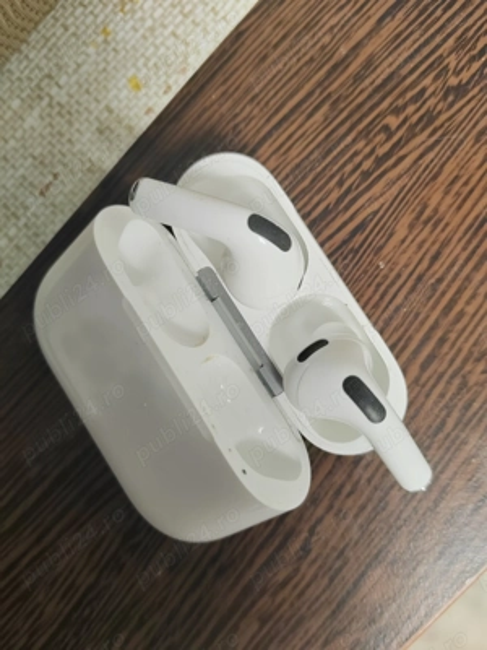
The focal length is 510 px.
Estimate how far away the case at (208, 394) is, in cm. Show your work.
Edges: (107, 206), (296, 507)
Actual span ≈ 6.7 cm
Span in pixels = √((296 - 107)² + (507 - 206)²) = 355 px
Depth = focal length · actual span / span in pixels = 510 · 6.7 / 355 = 9.6 cm
